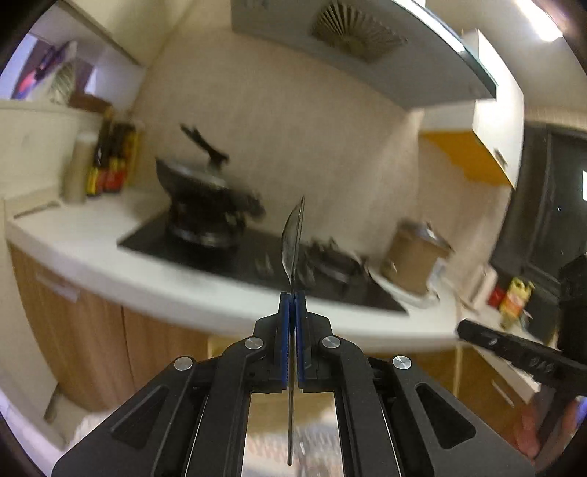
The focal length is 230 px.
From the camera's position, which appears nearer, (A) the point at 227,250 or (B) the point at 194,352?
(B) the point at 194,352

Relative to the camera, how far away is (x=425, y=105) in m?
0.73

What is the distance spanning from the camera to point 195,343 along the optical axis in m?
0.35

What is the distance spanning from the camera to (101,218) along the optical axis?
1.315ft

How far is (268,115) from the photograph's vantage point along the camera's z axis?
772mm

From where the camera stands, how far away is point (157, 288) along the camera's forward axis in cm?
30.1

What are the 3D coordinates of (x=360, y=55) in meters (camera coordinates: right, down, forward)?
(0.245, -0.682, 0.581)

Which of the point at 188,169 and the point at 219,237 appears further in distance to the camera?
the point at 219,237

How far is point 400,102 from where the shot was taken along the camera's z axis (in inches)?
32.49

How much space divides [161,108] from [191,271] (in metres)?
0.73

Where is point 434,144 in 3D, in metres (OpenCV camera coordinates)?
(0.736, -0.515, 0.925)

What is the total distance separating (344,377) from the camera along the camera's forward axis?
0.203 ft

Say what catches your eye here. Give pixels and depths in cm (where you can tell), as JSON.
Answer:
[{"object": "clear grey plastic spoon", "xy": [293, 241]}, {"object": "dark pan", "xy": [198, 187], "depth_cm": 43.8}]

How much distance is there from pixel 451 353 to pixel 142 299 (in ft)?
3.02

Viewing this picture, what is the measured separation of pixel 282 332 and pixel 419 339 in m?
0.55

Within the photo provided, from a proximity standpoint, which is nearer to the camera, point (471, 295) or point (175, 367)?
point (175, 367)

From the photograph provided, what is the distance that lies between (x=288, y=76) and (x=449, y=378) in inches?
55.01

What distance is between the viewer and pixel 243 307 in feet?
1.16
